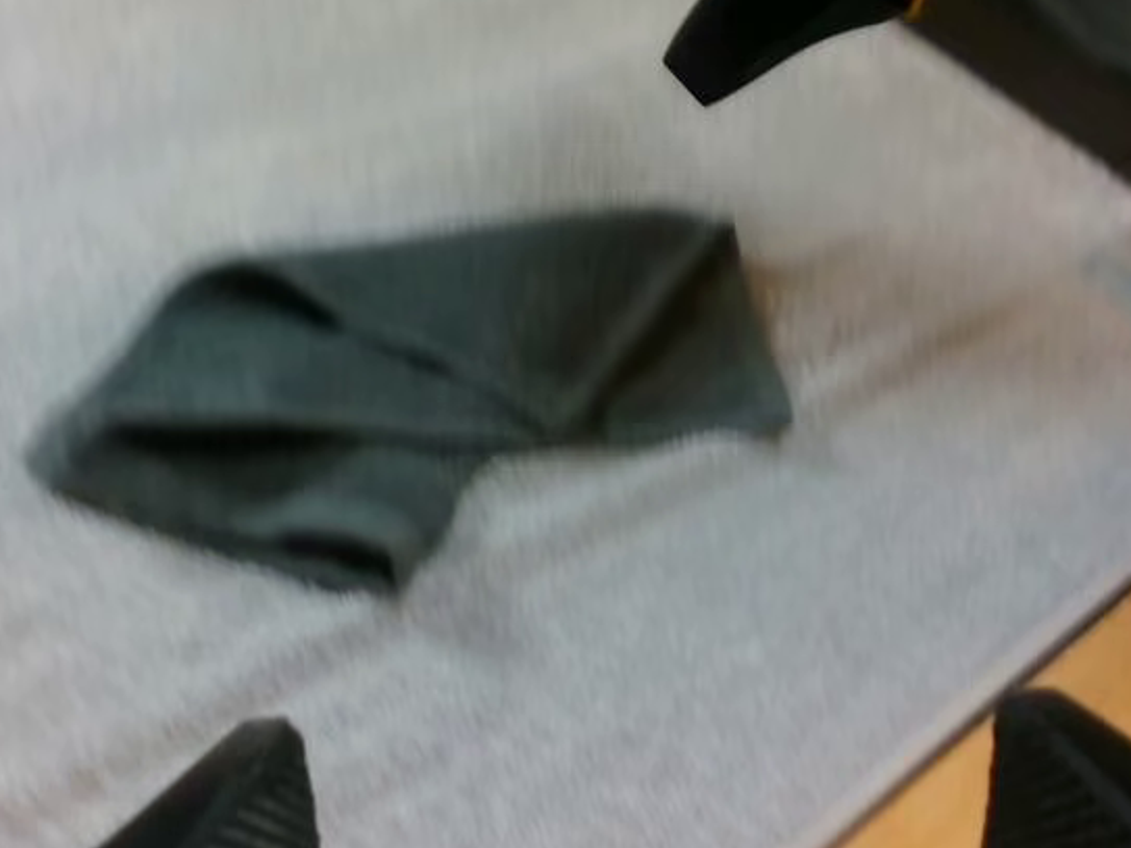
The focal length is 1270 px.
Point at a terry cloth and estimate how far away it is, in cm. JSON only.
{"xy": [300, 419], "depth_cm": 46.9}
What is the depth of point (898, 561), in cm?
48.9
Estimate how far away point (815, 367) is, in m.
0.549
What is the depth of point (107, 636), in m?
0.400
